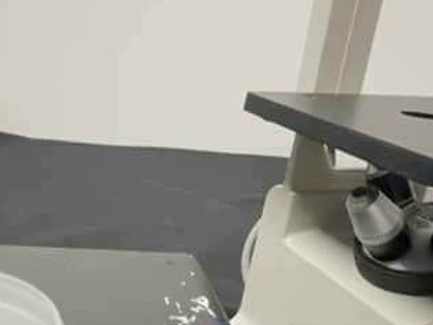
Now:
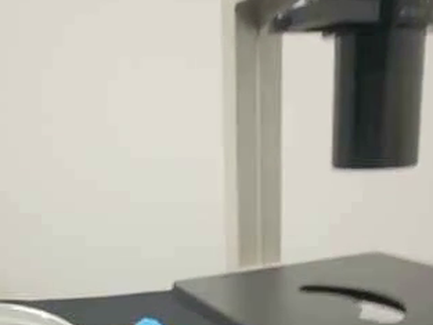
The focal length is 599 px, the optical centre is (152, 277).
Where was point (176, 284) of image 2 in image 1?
[251, 93]
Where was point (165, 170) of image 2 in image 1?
[204, 7]
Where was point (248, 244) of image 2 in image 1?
[333, 66]
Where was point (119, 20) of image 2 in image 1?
out of view
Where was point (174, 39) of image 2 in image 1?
out of view
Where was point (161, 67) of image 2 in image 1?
out of view
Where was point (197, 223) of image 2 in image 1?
[228, 75]
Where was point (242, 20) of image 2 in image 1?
out of view
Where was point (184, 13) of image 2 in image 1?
out of view
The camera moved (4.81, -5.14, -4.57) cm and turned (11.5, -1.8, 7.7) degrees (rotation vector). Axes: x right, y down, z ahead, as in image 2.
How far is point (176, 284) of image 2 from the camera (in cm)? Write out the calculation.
In image 1: (251, 93)
Lens distortion: small
Without the rotation = (251, 93) rotated by (-11.5, 1.8, -7.7) degrees = (249, 205)
Shift in y = 205 - 284 = -79 px
Pixels from centre = 205 - 277 = -72 px
Depth = (focal length * move down - pixels from centre * move ahead) / shift = (599 * (-5.14) - (-72) * (-4.57)) / (-79) = (-3078.86 - 329.04) / (-79) = -3407.9 / (-79) = 43.1 cm
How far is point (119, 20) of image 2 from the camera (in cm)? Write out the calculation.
In image 1: out of view, so can't triangulate
Estimated depth: about 105.3 cm
